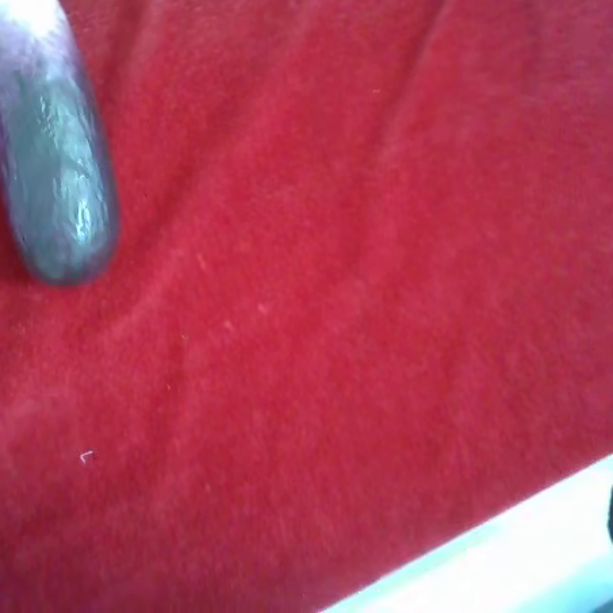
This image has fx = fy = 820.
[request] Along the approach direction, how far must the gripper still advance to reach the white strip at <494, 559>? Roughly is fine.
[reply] Roughly 8 inches ahead of the tips.
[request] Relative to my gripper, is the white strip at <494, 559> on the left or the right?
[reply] My answer: right.
